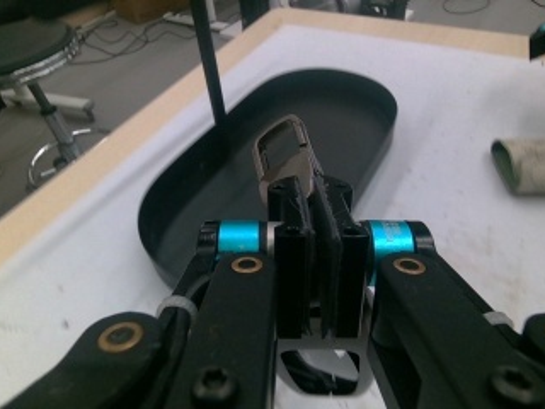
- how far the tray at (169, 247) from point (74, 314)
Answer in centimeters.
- 8 cm or so.
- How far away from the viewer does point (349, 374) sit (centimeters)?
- The depth is 9 cm.
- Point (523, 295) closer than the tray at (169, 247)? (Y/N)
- Y.
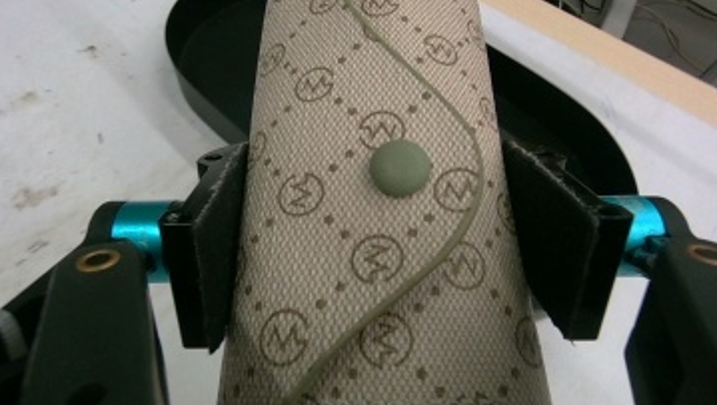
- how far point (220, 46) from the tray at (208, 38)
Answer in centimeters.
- 1 cm or so.
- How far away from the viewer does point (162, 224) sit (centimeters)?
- The depth is 7 cm.
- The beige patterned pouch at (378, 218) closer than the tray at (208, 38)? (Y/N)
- Y.
